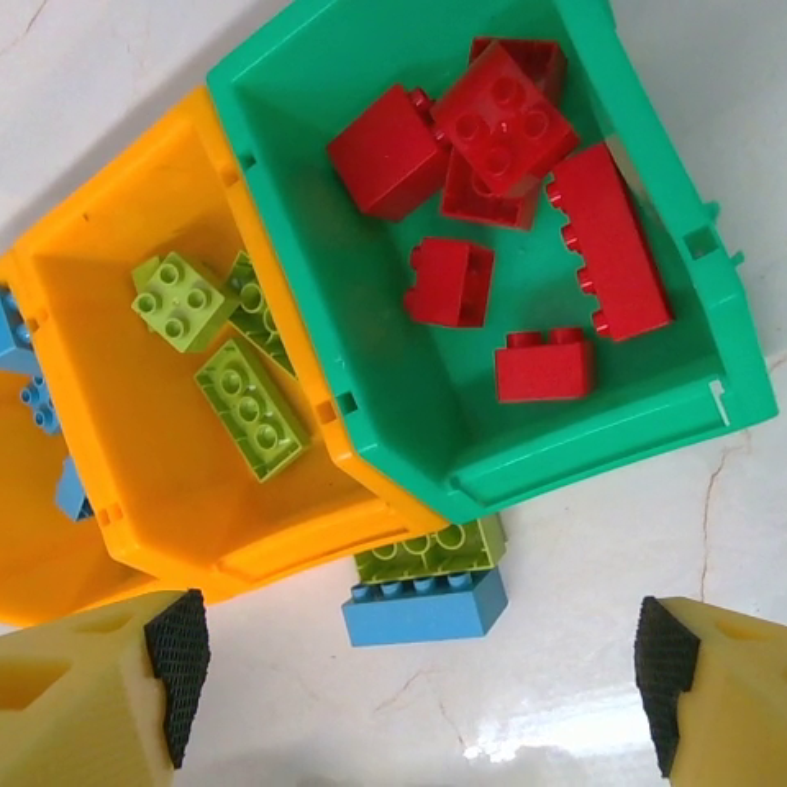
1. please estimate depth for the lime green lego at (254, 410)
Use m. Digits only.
0.312
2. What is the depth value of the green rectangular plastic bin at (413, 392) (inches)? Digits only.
9.4
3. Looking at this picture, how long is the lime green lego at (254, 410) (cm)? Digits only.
6.5
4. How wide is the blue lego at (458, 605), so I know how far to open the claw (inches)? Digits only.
1.0
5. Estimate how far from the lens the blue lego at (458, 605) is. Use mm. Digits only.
255
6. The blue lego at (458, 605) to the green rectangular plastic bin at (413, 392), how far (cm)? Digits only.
8.8
